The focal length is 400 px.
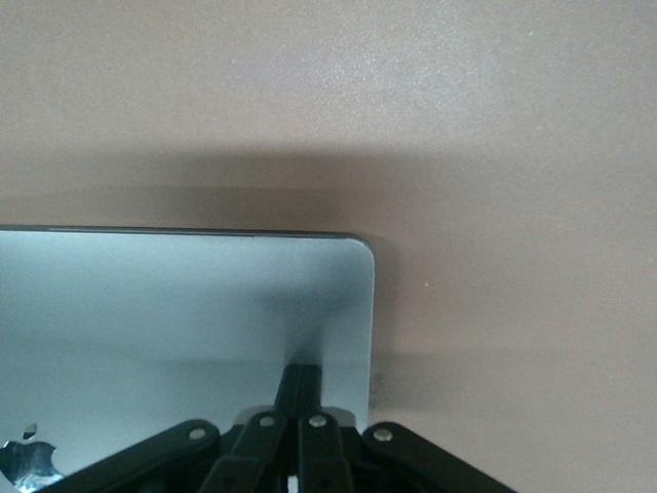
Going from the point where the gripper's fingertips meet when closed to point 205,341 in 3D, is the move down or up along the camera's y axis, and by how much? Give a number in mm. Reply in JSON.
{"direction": "up", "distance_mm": 23}

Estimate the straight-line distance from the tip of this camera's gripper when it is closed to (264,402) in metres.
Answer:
0.018

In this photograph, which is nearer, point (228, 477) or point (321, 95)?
point (228, 477)

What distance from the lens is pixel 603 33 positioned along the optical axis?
5.18 inches

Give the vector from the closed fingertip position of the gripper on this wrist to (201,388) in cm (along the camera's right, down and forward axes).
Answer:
(-4.3, -0.1, 0.1)

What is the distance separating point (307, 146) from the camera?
0.477ft

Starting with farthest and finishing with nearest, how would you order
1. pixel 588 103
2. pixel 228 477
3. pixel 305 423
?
1. pixel 588 103
2. pixel 305 423
3. pixel 228 477

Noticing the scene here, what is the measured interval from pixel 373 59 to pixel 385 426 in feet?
0.388

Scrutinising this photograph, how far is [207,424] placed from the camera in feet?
0.375

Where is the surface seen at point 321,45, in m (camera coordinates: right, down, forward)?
(-0.003, -0.070, 0.136)

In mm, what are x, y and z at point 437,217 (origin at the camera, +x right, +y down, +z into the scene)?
(40, -12, 151)

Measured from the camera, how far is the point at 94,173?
0.152m

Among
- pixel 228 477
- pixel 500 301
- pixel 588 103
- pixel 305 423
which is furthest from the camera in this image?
pixel 500 301

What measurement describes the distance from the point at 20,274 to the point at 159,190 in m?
0.065

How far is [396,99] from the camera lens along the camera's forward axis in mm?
140

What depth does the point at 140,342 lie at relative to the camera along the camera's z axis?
16.0 centimetres

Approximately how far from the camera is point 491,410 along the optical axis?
17.3 cm

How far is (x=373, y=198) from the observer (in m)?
0.150

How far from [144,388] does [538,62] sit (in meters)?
0.196

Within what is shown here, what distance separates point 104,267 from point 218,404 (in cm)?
7.2

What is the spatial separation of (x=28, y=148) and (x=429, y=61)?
0.153 meters

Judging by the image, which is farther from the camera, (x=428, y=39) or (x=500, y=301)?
(x=500, y=301)

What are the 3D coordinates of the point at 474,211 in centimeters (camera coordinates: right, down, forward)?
(5.4, -1.4, 14.9)

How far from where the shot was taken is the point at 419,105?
14.0 centimetres

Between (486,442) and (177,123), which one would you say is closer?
(177,123)

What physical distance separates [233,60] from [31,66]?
74 mm

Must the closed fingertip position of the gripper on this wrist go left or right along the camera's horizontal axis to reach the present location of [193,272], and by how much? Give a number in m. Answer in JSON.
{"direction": "left", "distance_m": 0.041}
